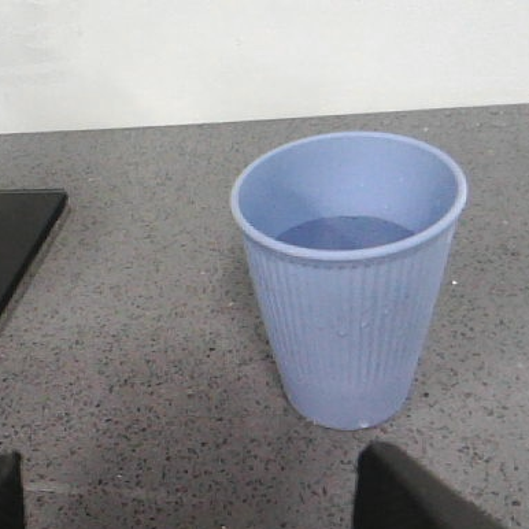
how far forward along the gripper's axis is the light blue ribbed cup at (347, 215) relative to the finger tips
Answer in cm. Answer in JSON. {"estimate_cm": 18.4}
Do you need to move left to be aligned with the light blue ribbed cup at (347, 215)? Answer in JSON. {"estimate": false}
